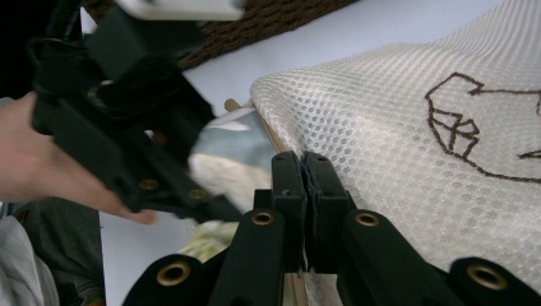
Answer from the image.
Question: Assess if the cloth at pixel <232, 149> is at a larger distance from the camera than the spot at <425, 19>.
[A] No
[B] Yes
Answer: A

